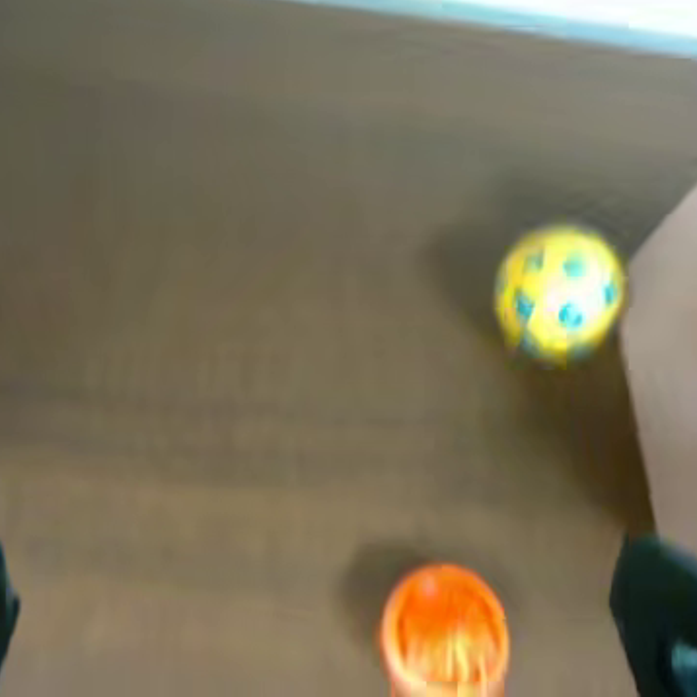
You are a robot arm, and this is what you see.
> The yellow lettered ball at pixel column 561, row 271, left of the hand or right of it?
right
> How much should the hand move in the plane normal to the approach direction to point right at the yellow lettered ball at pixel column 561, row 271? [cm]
12.0 centimetres to the right; 3.2 centimetres down
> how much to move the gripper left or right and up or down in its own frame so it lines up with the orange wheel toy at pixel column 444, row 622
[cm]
5.2 centimetres to the right; 14.4 centimetres down
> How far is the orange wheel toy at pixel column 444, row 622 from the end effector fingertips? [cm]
19.1 centimetres
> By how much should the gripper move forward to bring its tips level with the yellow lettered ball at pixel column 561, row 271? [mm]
227 millimetres
